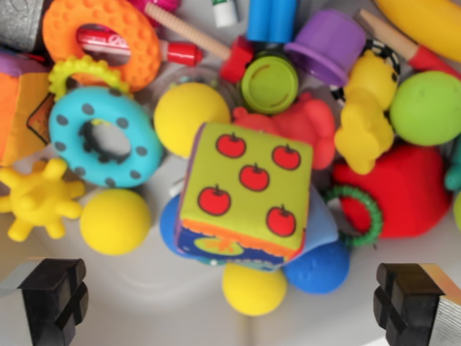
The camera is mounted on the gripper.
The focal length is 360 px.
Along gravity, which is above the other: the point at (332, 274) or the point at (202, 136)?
the point at (202, 136)
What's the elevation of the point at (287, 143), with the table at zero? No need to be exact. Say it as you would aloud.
nine centimetres
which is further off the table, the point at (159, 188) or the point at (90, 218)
the point at (90, 218)
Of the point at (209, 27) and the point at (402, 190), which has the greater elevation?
the point at (402, 190)
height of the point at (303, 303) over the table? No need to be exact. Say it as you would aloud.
four centimetres
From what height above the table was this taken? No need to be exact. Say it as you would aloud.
thirty-three centimetres
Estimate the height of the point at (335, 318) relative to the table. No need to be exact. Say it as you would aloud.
six centimetres
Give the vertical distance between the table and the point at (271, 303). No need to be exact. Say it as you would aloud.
five centimetres
